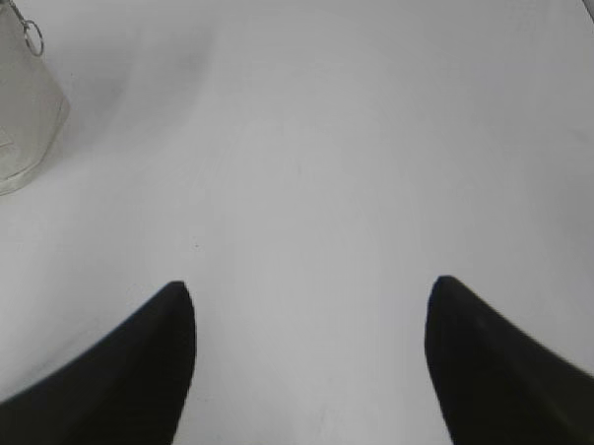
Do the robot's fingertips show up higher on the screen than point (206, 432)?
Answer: Yes.
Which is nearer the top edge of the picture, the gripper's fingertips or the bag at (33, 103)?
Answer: The bag at (33, 103) is closer to the top edge than the gripper's fingertips.
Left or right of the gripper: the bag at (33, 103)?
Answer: The bag at (33, 103)? left.
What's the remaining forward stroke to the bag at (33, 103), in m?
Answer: Approximately 0.285 m.
